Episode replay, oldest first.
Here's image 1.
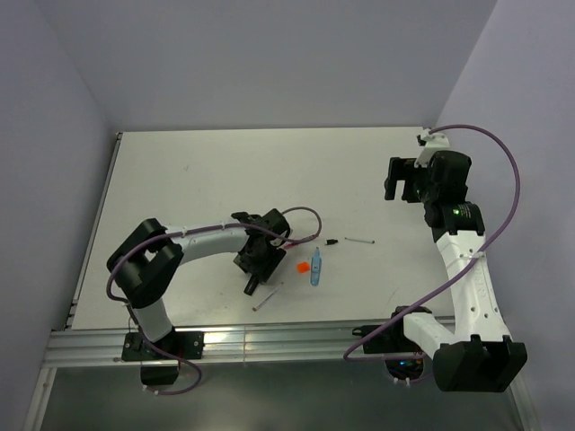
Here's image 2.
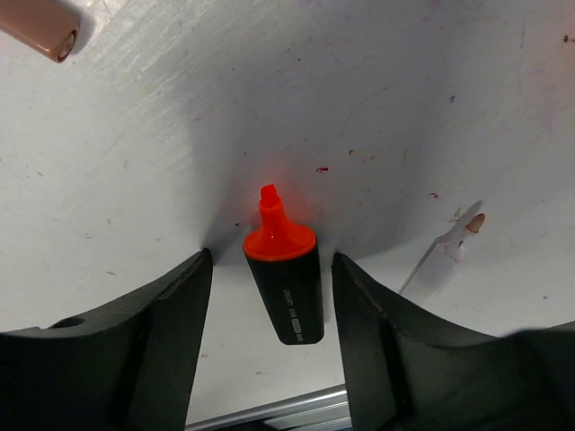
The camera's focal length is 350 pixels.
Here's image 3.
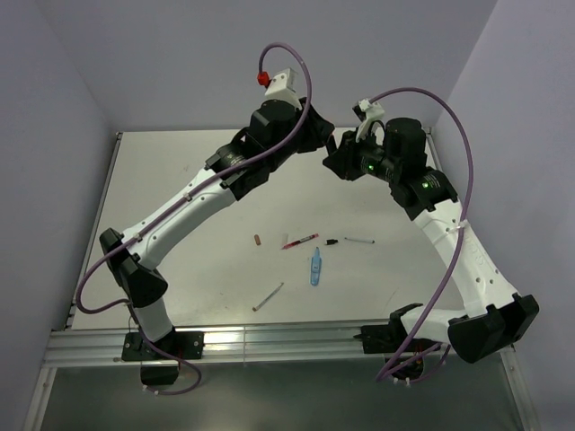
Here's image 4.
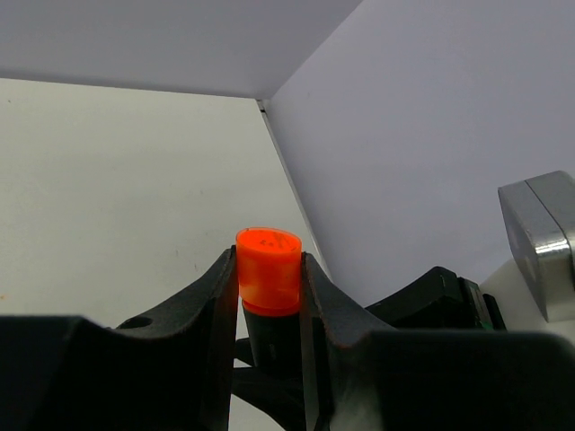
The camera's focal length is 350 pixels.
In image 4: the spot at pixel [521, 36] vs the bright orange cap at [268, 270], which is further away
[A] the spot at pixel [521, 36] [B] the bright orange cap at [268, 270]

[A] the spot at pixel [521, 36]

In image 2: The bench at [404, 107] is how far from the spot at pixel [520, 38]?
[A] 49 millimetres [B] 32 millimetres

[B] 32 millimetres

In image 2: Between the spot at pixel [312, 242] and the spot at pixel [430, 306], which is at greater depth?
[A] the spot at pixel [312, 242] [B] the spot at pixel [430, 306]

[B] the spot at pixel [430, 306]

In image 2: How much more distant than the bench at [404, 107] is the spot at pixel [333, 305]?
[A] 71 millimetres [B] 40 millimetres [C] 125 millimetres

[A] 71 millimetres

